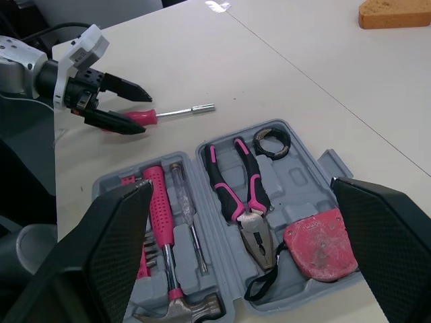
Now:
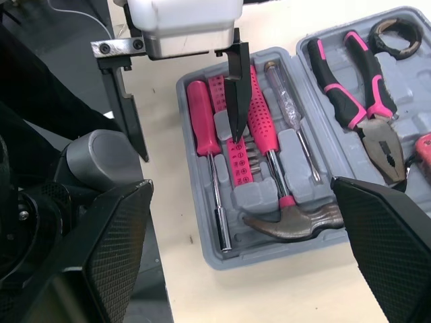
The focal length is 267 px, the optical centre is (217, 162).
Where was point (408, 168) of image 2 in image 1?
[278, 255]
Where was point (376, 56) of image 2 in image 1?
[256, 158]
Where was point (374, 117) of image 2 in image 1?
[251, 211]
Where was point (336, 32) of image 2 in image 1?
[227, 138]
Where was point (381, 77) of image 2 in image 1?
[259, 175]
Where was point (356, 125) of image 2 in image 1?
[236, 219]
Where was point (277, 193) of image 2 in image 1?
[167, 286]
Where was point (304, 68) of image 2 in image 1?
[200, 170]
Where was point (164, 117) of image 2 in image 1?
[83, 214]
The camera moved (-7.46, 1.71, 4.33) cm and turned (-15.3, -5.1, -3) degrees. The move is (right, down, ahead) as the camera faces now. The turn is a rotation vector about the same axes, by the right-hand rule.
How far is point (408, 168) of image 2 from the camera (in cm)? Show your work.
Match in image 1: (278, 255)
Lens distortion: small
Corrected for the turn = (278, 255) rotated by (15.3, 5.1, 3) degrees = (297, 185)
Disparity in x = 297 - 408 = -111 px
Pixels from centre = 297 - 217 = 80 px
Depth = (focal length × move right - pixels from centre × move ahead) / disparity = (267 × (-7.46) - 80 × 4.33) / (-111) = (-1991.82 - 346.4) / (-111) = -2338.22 / (-111) = 21.1 cm
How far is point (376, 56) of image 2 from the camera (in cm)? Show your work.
Match in image 1: (256, 158)
Lens distortion: small
Corrected for the turn = (256, 158) rotated by (15.3, 5.1, 3) degrees = (285, 87)
Disparity in x = 285 - 376 = -91 px
Pixels from centre = 285 - 217 = 68 px
Depth = (focal length × move right - pixels from centre × move ahead) / disparity = (267 × (-7.46) - 68 × 4.33) / (-91) = (-1991.82 - 294.44) / (-91) = -2286.26 / (-91) = 25.1 cm
